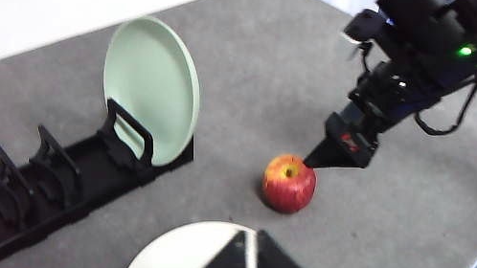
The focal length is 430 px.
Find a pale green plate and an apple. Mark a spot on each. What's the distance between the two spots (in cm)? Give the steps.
Pale green plate: at (149, 69), depth ≈ 60.7 cm
Apple: at (289, 182), depth ≈ 55.2 cm
Difference in the image plane ≈ 24.5 cm
Depth difference = 60.7 − 55.2 = 5.5 cm
Straight-line distance = √(difference in the image plane² + depth difference²) = √(24.5² + 5.5²) = 25.1 cm
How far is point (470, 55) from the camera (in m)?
0.396
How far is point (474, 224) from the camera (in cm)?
61.0
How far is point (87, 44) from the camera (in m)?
0.844
